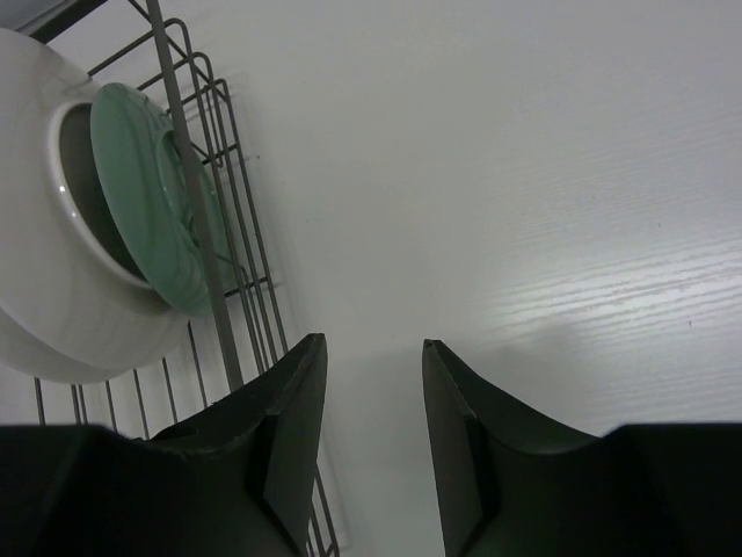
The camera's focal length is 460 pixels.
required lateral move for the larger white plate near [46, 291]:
left
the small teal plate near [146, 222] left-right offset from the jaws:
0.120 m left
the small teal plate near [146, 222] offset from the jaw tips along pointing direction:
0.102 m
